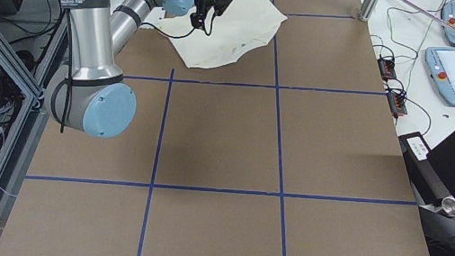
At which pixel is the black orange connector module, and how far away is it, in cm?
(387, 65), 137.7 cm
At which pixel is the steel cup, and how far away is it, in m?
(450, 205), 1.064 m
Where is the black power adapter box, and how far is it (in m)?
(4, 2), 2.431 m
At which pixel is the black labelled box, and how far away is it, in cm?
(429, 187), 107.2 cm
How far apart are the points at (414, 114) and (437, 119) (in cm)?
8.1
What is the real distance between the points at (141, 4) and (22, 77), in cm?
142.3
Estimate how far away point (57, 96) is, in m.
0.701
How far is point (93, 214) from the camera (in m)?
0.974
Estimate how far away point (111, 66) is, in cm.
68.2
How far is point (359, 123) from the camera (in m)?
1.151
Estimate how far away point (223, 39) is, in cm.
136.1
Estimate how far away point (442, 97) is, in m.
1.318
